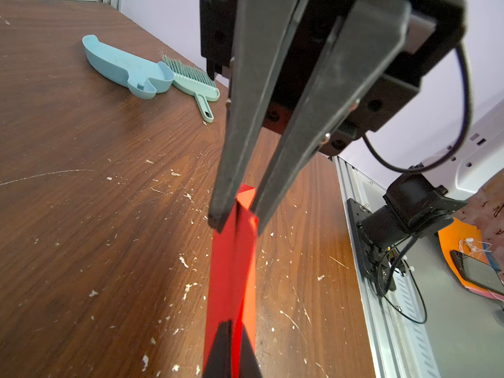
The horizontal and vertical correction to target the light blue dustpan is 168 mm to the left and 119 mm up.
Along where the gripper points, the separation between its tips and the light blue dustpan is 307 mm.
